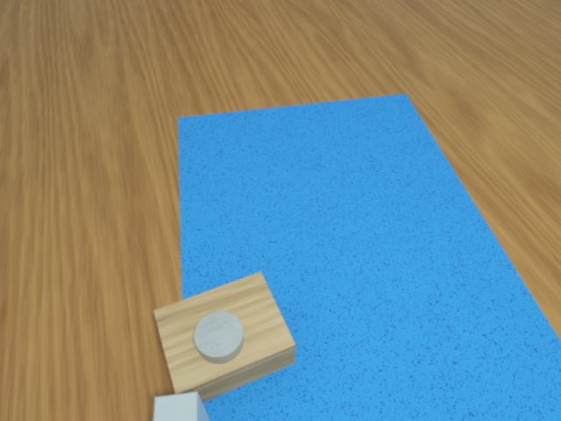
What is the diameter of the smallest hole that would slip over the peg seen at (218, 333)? 3 cm
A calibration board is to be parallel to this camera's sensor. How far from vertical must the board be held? 49 deg
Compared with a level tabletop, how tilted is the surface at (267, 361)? 90 deg
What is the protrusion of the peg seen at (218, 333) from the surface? 1 cm
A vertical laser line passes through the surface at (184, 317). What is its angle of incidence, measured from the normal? 0 deg
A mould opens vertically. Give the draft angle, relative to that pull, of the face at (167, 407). 90 deg
